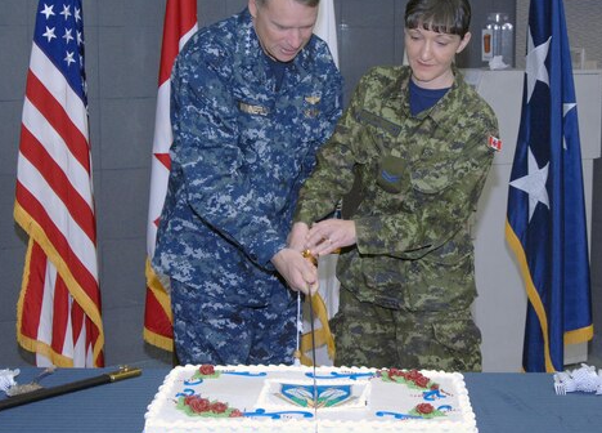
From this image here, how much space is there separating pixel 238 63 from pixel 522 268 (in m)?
1.43

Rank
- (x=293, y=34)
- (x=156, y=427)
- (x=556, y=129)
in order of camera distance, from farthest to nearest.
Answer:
(x=556, y=129) → (x=293, y=34) → (x=156, y=427)

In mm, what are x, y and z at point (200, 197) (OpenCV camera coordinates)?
(-240, -44, 2381)

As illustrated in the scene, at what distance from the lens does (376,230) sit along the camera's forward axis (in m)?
2.40

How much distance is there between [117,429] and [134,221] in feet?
8.51

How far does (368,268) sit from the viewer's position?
101 inches

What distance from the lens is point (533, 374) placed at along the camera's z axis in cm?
209

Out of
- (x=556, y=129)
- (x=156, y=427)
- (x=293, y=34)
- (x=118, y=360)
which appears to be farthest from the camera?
(x=118, y=360)

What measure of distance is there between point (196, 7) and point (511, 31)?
5.65ft

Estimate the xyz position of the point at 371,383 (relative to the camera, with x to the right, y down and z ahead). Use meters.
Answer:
(0.14, 0.33, 1.97)

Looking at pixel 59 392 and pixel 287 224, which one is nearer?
pixel 59 392

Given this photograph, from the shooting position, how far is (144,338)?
3.97 metres

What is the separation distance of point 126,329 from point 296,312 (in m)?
1.82

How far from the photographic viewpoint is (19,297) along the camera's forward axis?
12.4ft

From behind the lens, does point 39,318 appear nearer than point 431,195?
No

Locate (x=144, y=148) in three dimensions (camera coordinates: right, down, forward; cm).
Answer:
(-67, -29, 430)

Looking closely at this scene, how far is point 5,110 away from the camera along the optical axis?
13.2 ft

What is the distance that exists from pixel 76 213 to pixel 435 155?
5.44ft

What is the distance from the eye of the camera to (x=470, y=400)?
193 centimetres

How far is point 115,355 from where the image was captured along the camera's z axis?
439 centimetres

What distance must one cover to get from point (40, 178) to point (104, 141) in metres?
0.70

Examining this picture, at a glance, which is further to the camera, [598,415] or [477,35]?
[477,35]

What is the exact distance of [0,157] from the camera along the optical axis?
4.03 meters
